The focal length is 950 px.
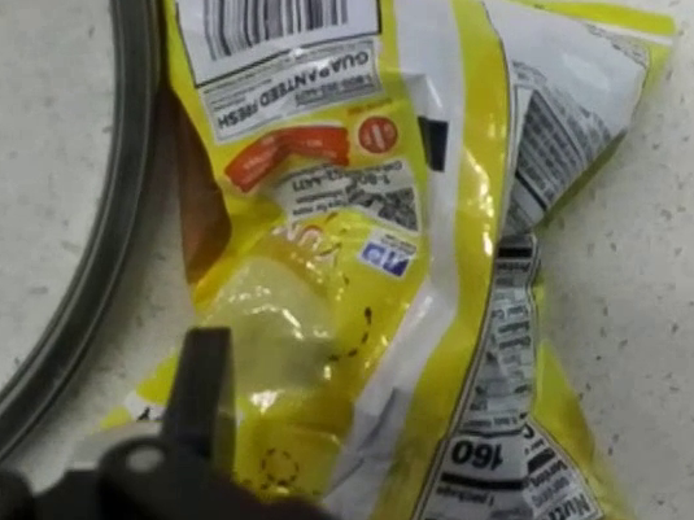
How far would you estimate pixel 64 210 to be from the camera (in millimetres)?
229

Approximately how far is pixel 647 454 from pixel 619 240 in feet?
0.235

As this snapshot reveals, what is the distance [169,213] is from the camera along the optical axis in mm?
234

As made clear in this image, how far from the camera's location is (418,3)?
0.194m

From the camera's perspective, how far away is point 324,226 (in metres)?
0.201

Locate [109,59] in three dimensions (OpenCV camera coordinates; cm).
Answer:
(-5.6, -4.7, 21.9)

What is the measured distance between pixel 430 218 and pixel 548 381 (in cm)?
6.1

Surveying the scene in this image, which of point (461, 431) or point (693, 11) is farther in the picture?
point (693, 11)

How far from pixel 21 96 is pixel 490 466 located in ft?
0.440

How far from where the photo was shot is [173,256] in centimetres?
23.8

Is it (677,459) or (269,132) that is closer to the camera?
(269,132)

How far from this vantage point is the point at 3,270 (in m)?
0.230

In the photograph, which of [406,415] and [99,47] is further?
[99,47]

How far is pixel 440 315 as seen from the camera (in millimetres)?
189

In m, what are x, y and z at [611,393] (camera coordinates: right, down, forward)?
(0.077, 0.039, 0.281)

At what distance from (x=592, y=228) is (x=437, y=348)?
9.4cm

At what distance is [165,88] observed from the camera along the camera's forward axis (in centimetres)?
21.4

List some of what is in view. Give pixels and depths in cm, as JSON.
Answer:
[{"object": "yellow snack bag", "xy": [367, 201], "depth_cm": 20.2}]
